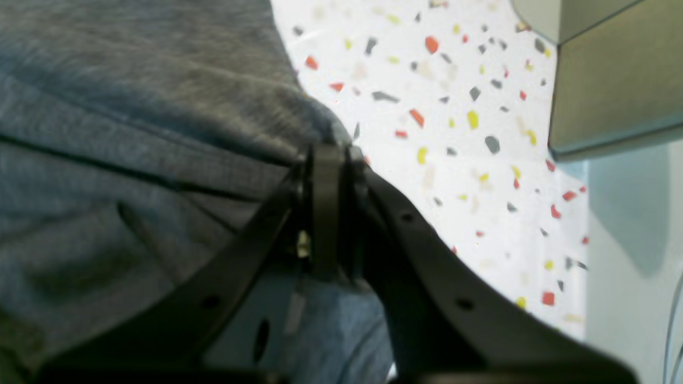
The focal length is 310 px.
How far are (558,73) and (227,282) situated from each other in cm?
30.3

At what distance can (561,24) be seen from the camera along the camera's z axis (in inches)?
10.64

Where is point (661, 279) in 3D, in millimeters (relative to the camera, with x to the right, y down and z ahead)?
(291, 80, 277)

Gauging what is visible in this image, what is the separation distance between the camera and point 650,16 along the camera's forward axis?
201 millimetres

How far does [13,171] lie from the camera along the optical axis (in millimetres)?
105

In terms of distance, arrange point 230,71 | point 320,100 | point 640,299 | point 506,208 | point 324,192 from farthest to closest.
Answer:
point 640,299 > point 506,208 > point 320,100 > point 230,71 > point 324,192

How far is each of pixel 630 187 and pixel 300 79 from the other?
311 millimetres

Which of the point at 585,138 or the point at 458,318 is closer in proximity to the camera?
the point at 458,318

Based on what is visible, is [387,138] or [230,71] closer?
[230,71]

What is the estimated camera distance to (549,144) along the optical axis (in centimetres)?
24.2

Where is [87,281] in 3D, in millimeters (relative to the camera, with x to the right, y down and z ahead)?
(-95, 33, 111)

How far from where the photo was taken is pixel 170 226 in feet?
0.404

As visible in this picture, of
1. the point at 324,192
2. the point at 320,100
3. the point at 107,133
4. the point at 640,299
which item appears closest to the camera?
the point at 324,192

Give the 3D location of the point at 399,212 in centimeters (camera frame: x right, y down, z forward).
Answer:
(1.6, 0.6, 8.6)

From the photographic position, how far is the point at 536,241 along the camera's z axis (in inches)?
8.74

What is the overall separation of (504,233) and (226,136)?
18.8cm

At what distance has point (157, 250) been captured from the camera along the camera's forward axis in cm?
12.0

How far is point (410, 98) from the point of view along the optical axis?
0.199m

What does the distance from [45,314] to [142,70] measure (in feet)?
0.322

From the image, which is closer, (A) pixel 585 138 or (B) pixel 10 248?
(B) pixel 10 248

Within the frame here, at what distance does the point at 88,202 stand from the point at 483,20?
0.275 metres

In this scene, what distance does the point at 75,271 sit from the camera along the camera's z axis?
10.9 centimetres

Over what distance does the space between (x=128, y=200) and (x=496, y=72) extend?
250mm
